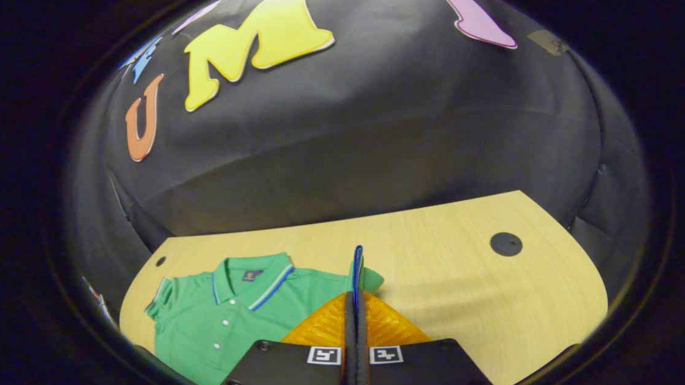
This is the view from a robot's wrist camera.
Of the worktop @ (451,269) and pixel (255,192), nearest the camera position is the worktop @ (451,269).
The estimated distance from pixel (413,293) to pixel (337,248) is 14.8 cm.
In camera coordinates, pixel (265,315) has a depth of 20.0 cm.
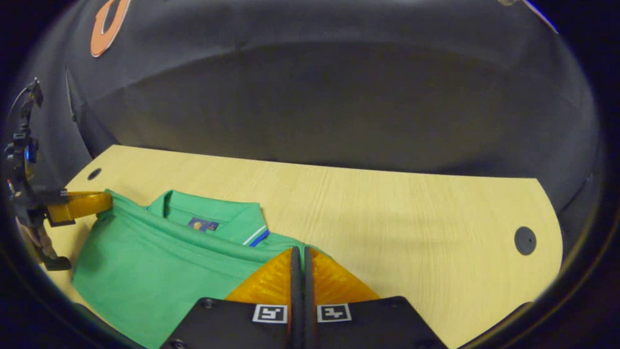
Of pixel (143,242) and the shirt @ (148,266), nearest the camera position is the shirt @ (148,266).
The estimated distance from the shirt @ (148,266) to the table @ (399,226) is 27.3 cm.
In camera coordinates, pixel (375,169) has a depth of 27.0 cm.
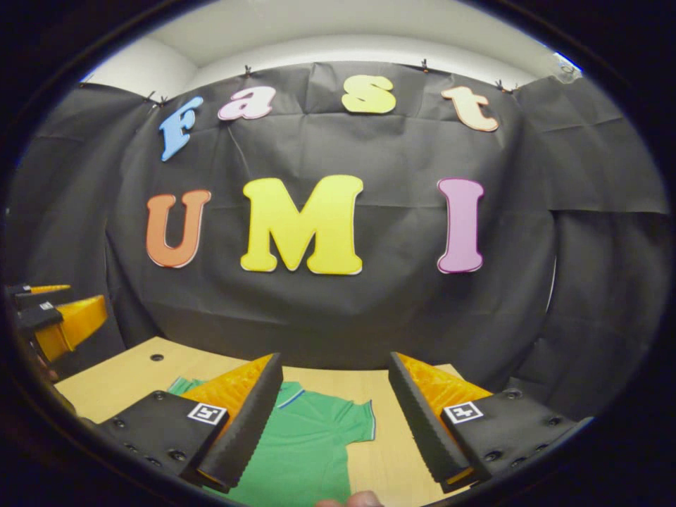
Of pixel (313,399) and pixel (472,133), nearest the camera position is pixel (313,399).
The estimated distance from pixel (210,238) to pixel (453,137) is 87.0 cm.
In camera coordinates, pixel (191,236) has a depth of 62.3 cm.
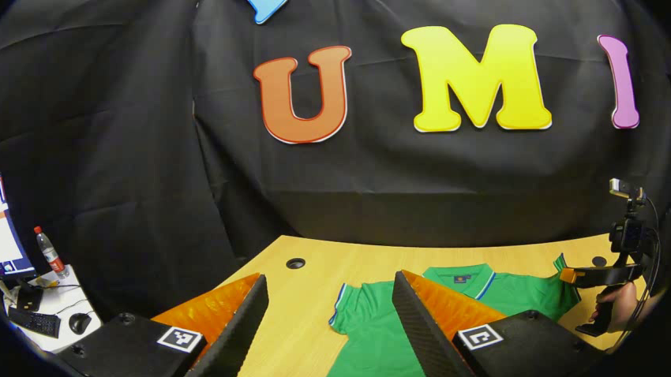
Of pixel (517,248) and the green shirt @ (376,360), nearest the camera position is the green shirt @ (376,360).
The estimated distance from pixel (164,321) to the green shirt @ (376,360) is 34.1 cm.
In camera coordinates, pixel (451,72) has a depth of 47.3 cm.
